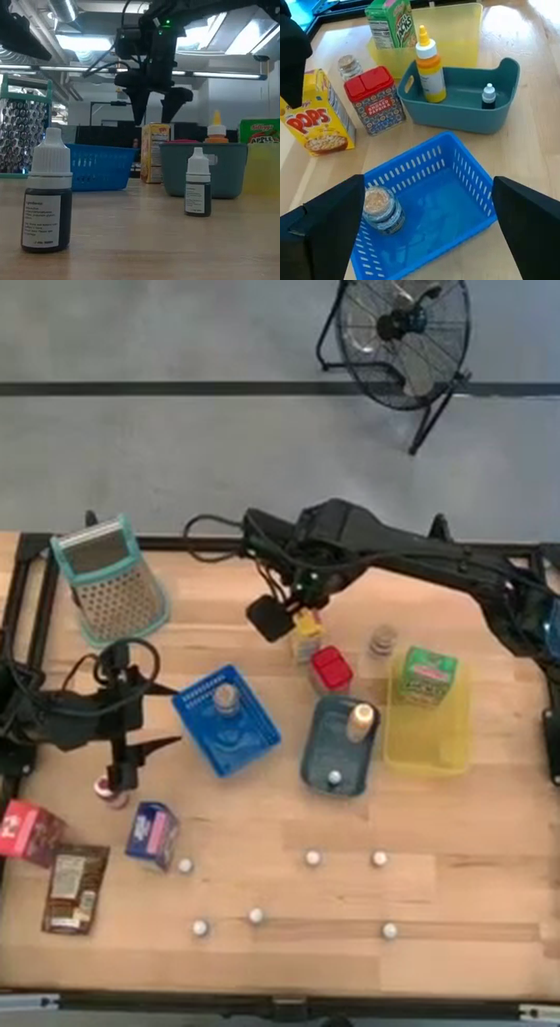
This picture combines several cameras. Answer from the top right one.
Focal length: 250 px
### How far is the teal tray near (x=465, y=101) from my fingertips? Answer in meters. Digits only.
0.302

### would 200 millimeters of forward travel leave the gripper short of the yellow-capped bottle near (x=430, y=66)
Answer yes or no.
Yes

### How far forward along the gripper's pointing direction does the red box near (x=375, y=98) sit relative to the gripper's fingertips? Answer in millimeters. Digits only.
247

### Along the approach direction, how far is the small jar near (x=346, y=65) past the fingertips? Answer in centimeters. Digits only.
34.8

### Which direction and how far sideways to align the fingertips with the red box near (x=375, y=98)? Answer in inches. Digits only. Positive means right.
-2.0

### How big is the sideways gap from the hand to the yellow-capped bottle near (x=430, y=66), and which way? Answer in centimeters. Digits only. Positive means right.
+2.5

